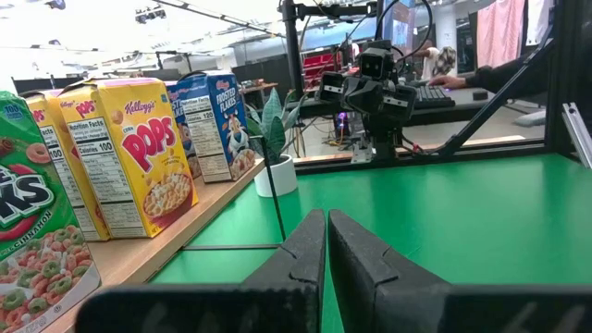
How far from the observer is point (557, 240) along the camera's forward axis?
373mm

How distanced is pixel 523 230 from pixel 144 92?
1.585ft

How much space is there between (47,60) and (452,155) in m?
6.086

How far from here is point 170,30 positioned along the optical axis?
16.408ft

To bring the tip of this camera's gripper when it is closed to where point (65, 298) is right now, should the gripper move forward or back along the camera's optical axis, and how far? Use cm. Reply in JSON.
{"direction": "forward", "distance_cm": 5.8}

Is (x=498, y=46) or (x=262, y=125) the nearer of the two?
(x=262, y=125)

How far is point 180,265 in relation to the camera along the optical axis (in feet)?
1.563

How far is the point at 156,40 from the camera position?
16.412 feet

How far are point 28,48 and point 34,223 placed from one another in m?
6.171

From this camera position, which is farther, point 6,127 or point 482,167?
point 482,167

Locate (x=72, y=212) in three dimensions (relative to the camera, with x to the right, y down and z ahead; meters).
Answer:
(-0.133, 0.025, 0.175)

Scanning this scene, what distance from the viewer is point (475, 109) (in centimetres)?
102.8

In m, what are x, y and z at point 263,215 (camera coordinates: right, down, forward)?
(-0.071, 0.091, 0.601)

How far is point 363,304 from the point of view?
0.213 ft

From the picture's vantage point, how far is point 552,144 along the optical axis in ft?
2.106

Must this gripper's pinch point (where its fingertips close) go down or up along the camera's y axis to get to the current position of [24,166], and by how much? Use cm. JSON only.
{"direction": "up", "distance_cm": 2.1}

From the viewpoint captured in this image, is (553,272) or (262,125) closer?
(553,272)

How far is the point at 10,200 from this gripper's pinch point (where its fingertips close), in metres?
0.157

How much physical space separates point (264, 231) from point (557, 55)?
2.219 feet

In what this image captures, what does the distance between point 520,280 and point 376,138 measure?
1.530 ft

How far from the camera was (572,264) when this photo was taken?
332 millimetres

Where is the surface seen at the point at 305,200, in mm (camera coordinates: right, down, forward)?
(15, 65, 636)

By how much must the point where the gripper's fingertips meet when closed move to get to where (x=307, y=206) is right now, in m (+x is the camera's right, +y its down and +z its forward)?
(0.008, 0.055, 0.493)

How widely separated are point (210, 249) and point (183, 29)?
5482 mm

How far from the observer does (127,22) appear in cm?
481.6

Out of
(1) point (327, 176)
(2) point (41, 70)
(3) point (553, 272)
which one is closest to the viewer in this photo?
(3) point (553, 272)

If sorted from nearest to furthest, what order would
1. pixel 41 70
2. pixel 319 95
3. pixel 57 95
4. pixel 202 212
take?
1. pixel 57 95
2. pixel 202 212
3. pixel 319 95
4. pixel 41 70
